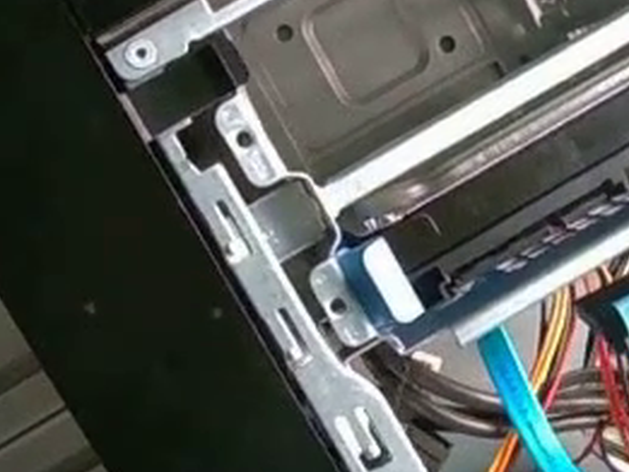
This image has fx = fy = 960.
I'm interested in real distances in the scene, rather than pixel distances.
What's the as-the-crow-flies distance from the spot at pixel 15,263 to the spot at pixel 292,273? Somewhere around 5.4 cm.
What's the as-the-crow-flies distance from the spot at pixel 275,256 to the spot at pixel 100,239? Somewhere around 4.0 cm.
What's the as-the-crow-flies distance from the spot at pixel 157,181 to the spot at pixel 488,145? Somewhere around 6.9 cm.
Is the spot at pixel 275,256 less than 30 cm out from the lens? yes
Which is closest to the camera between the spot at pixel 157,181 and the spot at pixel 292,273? It looks like the spot at pixel 157,181 is nearer.
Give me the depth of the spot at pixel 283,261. Roughly 18.9 cm.
